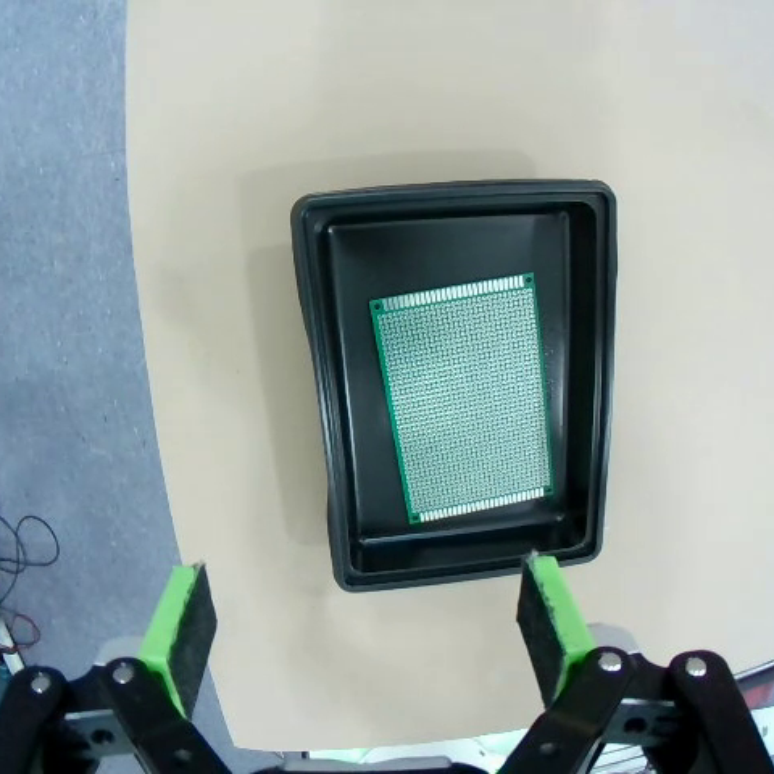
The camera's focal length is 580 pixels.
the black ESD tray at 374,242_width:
0.13m
